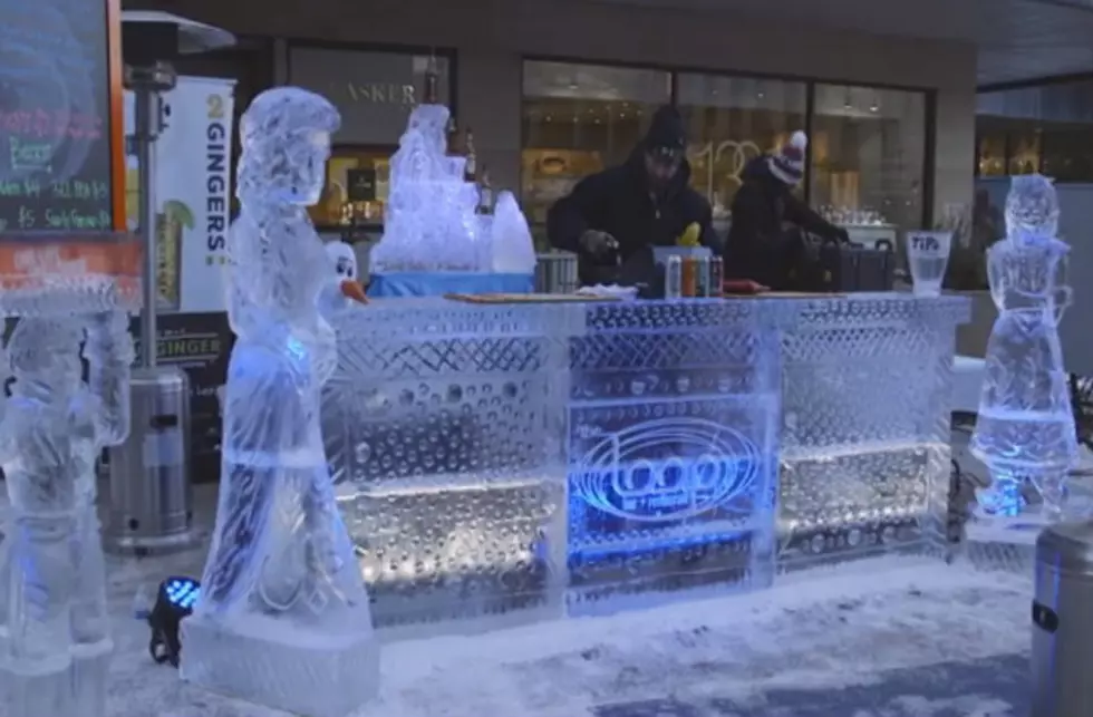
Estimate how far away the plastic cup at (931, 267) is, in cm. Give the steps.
Edge pixels: (929, 231), (929, 295)
Physical span ≈ 26.3 cm
Apparent span = 295 − 231 = 64 px
Focal length ≈ 1260 px
Depth = focal length × physical span / apparent span = 1260 × 26.3 / 64 = 517.8 cm
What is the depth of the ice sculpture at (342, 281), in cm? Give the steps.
Edge pixels: (328, 241), (345, 310)
Physical span ≈ 21.8 cm
Apparent span = √((345 − 328)² + (310 − 241)²) = 71 px
Depth = focal length × physical span / apparent span = 1260 × 21.8 / 71 = 386.9 cm
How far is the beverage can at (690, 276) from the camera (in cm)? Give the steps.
Edge pixels: (689, 256), (688, 297)
Physical span ≈ 14.7 cm
Apparent span = √((689 − 688)² + (297 − 256)²) = 41 px
Depth = focal length × physical span / apparent span = 1260 × 14.7 / 41 = 451.8 cm
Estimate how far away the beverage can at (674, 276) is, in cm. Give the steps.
Edge pixels: (673, 254), (673, 299)
Physical span ≈ 15.9 cm
Apparent span = 299 − 254 = 45 px
Depth = focal length × physical span / apparent span = 1260 × 15.9 / 45 = 445.2 cm
